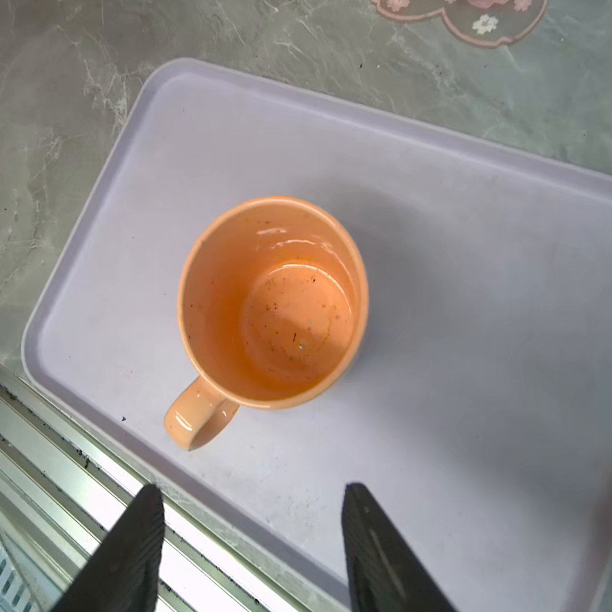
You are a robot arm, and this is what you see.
| estimated depth of the orange cup @ [271, 308] | 26 centimeters |
| the orange cup @ [271, 308] lateral offset from jaws | 1 centimeter to the right |
